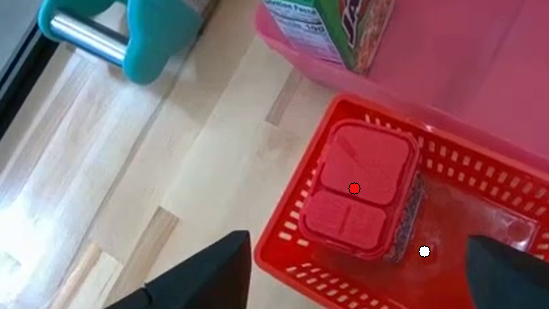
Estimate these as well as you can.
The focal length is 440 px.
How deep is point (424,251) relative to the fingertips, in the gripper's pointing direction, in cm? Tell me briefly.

15.2 centimeters in the pointing direction.

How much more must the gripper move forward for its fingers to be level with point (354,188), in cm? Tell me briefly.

Approximately 10.5 centimeters.

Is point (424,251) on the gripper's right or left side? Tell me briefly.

Right, that's it.

